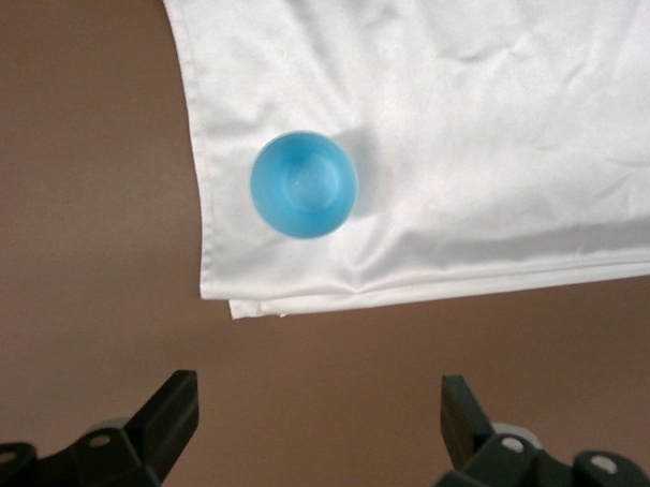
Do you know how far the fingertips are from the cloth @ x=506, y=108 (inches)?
12.0 inches
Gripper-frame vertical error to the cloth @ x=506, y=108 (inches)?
up 6.2 inches
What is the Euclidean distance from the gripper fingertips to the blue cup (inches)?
6.7 inches
